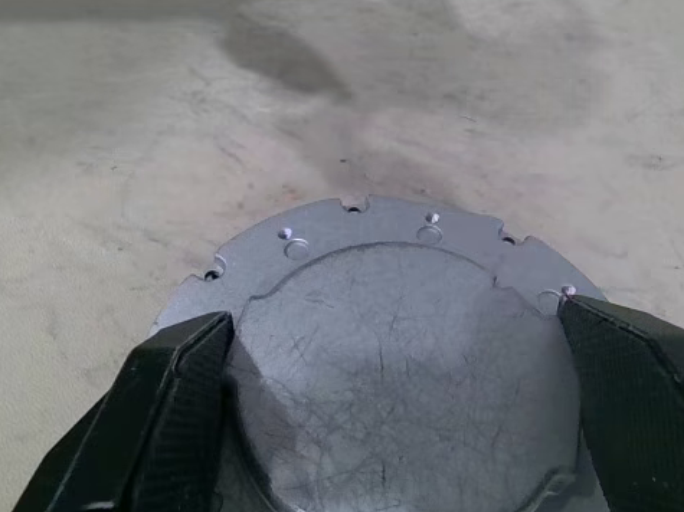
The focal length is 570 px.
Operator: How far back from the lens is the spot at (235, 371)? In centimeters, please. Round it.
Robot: 10
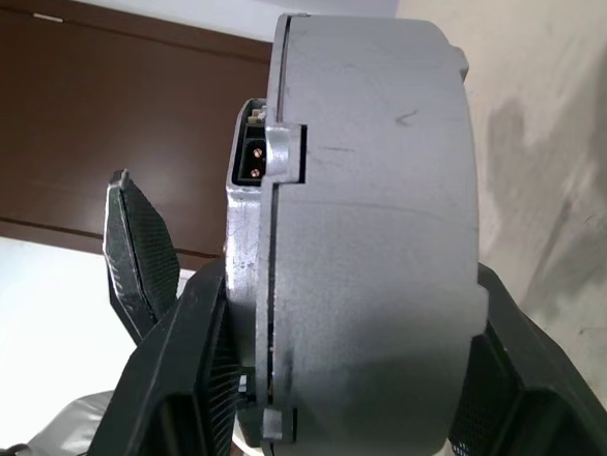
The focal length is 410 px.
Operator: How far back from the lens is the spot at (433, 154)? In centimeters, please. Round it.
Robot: 7
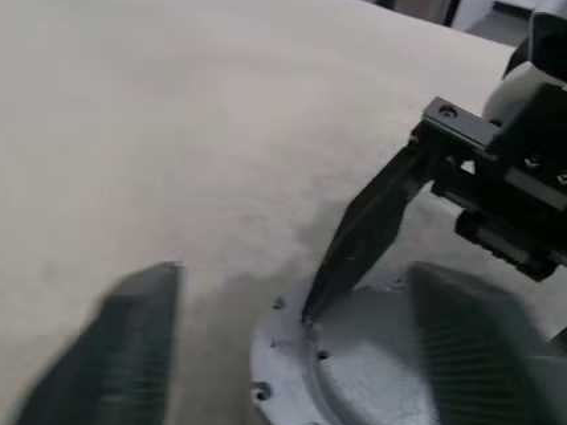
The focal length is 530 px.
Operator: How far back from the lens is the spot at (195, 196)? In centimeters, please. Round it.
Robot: 25
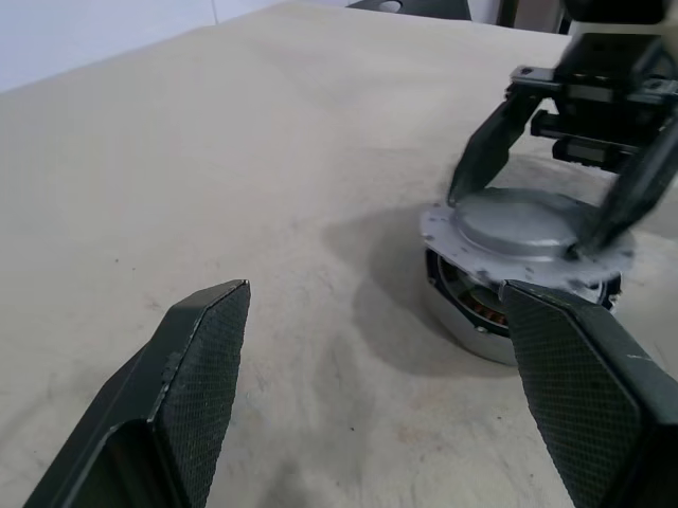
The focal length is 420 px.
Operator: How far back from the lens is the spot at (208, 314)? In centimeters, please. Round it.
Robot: 8
